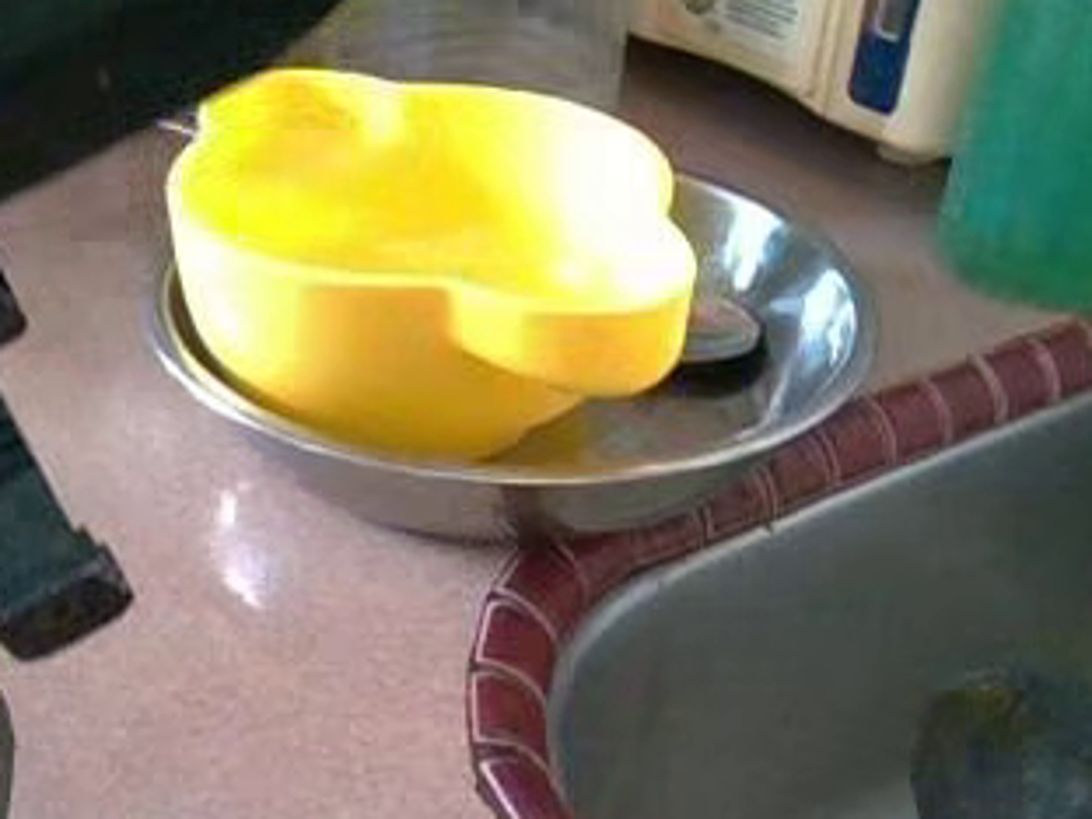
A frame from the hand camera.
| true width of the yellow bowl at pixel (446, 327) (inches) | 4.1 |
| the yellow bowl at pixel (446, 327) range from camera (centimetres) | 27.3 |
